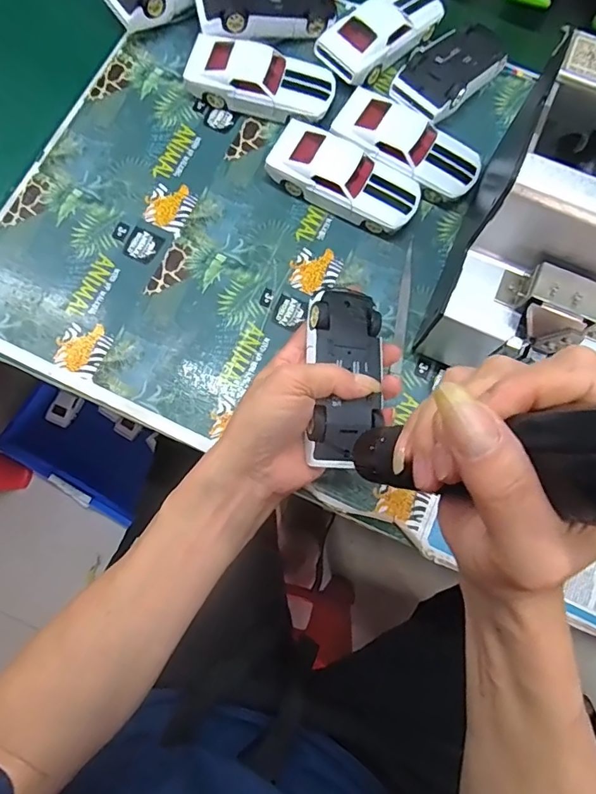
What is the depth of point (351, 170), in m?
0.390
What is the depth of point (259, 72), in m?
0.407
